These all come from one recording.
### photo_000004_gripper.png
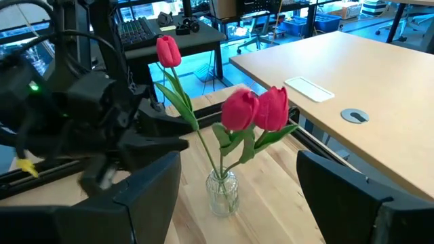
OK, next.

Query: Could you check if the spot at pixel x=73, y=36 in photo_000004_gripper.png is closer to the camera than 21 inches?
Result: yes
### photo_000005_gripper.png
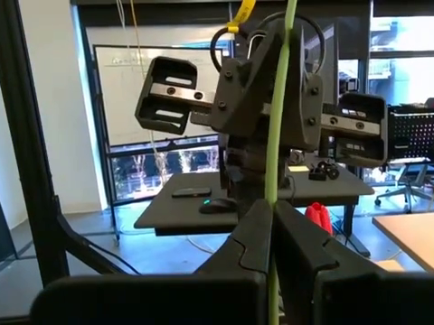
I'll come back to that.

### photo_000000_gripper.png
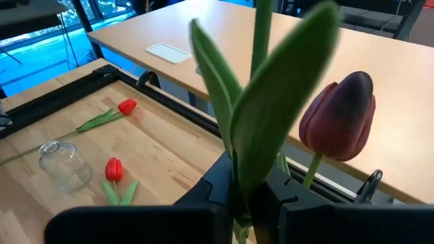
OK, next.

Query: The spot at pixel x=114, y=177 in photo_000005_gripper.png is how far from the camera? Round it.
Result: 124 inches
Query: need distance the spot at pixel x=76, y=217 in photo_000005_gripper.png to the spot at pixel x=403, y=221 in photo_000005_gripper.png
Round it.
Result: 127 inches
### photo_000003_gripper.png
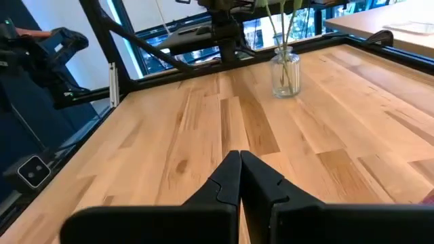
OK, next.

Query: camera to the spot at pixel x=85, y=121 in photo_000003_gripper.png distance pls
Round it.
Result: 107 inches
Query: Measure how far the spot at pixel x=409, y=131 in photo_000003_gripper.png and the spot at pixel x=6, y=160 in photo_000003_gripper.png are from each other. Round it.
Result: 98 inches
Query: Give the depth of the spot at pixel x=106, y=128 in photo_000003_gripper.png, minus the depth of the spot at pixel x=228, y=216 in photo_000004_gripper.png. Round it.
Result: 4 inches
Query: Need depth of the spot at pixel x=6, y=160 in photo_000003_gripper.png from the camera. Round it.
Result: 70 inches
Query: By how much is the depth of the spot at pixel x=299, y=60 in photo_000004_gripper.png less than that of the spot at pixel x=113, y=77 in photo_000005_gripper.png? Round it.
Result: 67 inches
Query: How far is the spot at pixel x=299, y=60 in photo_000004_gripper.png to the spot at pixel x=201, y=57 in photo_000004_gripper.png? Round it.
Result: 103 inches
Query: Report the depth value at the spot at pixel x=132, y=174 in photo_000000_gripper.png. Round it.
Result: 17 inches
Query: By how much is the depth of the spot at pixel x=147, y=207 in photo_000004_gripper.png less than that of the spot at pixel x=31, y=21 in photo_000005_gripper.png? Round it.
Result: 108 inches
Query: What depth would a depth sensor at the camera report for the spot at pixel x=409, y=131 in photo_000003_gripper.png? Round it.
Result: 12 inches
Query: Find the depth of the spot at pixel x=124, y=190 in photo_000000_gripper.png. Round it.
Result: 16 inches
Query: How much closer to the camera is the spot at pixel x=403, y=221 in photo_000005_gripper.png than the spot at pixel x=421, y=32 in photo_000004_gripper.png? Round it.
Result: 97 inches
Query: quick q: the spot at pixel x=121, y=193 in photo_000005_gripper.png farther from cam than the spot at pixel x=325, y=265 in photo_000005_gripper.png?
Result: yes
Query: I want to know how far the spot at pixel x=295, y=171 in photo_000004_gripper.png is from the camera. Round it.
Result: 20 inches
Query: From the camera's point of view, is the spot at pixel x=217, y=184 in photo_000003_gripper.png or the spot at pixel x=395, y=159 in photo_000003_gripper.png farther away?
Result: the spot at pixel x=395, y=159 in photo_000003_gripper.png
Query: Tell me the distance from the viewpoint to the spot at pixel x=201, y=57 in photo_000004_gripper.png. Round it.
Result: 135 inches
